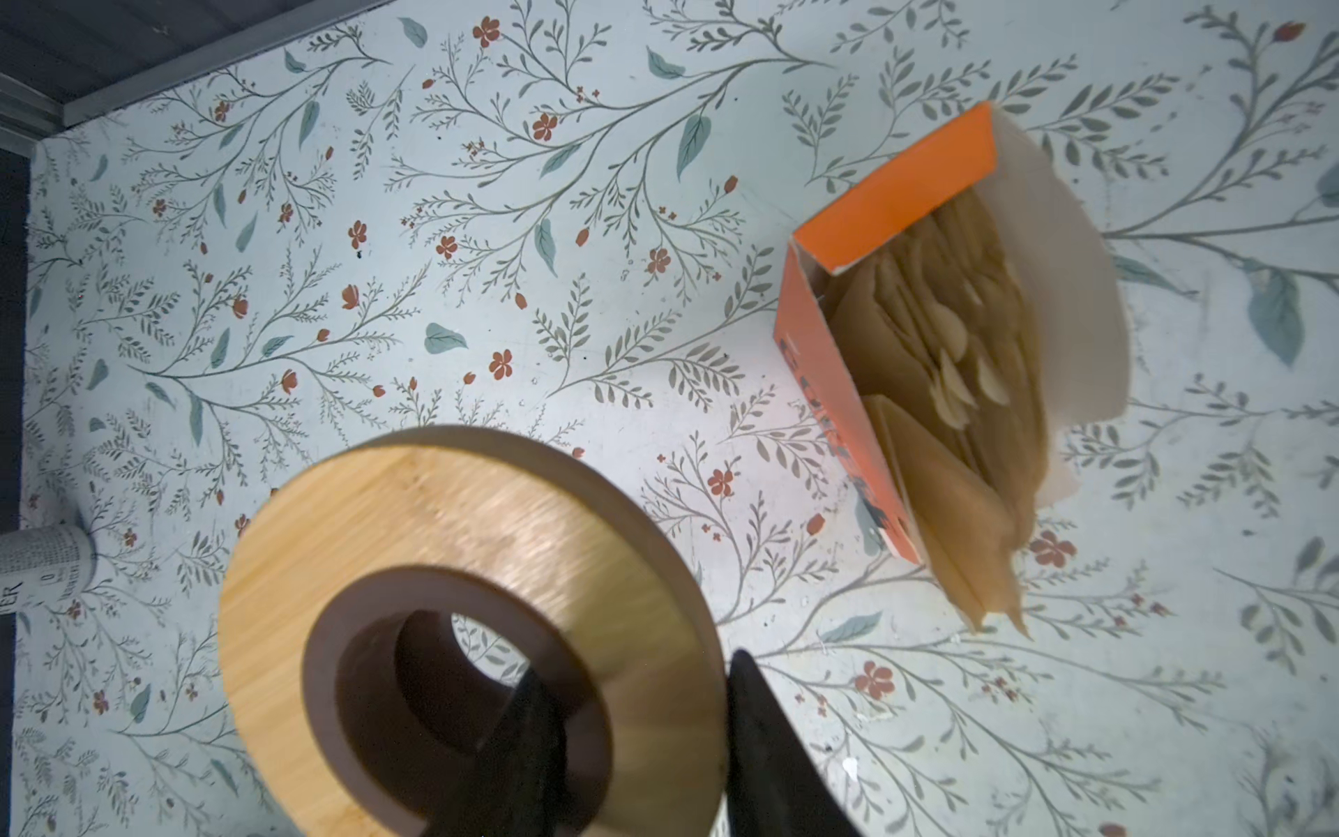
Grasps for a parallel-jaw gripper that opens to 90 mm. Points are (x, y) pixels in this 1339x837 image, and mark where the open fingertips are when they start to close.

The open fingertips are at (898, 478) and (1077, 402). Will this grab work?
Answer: No

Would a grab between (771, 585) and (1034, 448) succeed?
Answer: No

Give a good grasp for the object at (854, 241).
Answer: [[847, 500], [1145, 358]]

